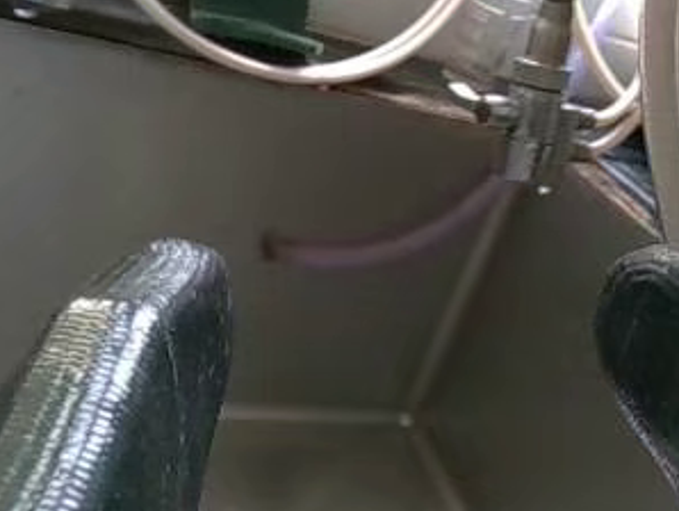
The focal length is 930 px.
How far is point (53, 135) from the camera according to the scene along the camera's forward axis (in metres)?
0.454

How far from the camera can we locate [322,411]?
24.09 inches

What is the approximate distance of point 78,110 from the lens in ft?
1.479

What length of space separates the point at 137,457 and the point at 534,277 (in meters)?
0.482

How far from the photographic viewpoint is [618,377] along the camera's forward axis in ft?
0.340

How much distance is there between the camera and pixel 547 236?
52.4 cm

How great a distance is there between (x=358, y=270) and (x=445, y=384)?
0.338 feet

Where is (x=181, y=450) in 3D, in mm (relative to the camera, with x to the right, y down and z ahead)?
(-14, 17, 79)

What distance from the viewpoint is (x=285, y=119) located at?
1.613ft

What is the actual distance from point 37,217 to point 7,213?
0.015 meters

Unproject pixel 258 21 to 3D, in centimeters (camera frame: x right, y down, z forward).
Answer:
(-4.3, -12.3, 47.8)

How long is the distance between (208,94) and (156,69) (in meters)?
0.030

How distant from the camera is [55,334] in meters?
0.072

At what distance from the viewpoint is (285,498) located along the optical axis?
54.9cm

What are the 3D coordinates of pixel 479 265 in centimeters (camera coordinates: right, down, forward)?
(8.9, 0.7, 57.7)

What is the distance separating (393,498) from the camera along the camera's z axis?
1.894 ft

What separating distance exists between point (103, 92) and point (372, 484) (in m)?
0.295

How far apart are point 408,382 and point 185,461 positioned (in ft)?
1.796
